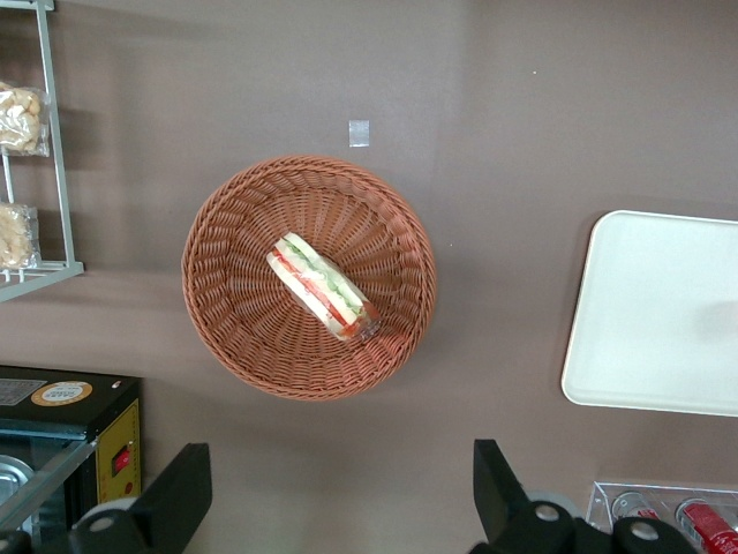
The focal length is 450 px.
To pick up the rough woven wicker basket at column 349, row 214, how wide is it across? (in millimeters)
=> 290 mm.
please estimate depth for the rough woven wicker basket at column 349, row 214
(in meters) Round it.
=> 0.54 m.
